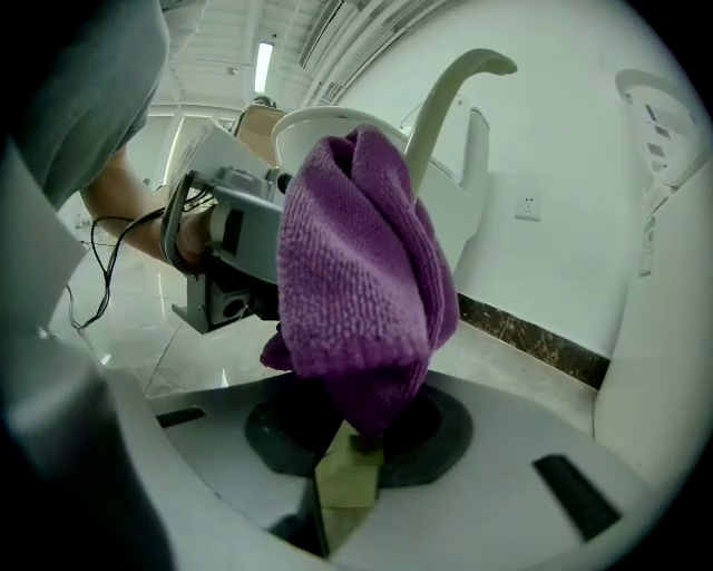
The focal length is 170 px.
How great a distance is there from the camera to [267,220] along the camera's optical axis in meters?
0.073

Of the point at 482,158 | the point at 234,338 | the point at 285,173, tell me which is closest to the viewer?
the point at 285,173

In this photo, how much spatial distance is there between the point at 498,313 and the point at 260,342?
0.670m

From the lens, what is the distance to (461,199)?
14.07 inches

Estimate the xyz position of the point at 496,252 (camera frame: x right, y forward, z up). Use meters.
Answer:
(0.465, 0.476, 0.096)

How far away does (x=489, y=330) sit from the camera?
478mm

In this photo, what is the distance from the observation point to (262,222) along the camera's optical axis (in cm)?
7.3

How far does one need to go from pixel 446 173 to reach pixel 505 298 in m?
0.429

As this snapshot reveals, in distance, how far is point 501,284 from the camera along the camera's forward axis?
0.457 meters

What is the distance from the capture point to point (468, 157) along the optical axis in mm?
329

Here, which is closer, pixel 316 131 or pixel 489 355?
pixel 316 131

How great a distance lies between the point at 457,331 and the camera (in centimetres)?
47.6

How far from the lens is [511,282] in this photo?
0.429 meters

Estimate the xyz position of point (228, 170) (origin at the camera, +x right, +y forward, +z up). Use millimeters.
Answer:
(-99, 95, 84)

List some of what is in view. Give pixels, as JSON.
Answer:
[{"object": "cloth", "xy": [363, 279]}, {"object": "green stem", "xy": [439, 103]}]

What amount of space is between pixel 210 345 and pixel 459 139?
74.1 cm

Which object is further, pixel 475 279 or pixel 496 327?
pixel 475 279

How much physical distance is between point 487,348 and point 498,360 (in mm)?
60
